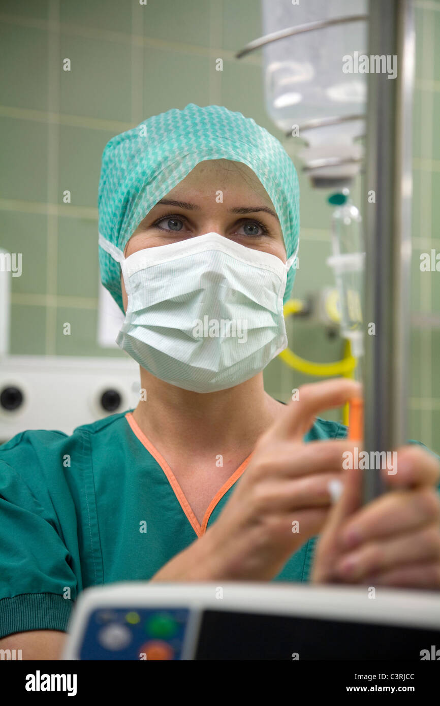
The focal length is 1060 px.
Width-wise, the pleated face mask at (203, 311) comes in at 14.7 cm.
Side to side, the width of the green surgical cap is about 22.0 cm.
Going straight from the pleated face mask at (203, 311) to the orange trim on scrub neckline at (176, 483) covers 16.4 cm.
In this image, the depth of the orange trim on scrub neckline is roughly 99.0 cm.
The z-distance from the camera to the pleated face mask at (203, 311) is 98.4 cm.
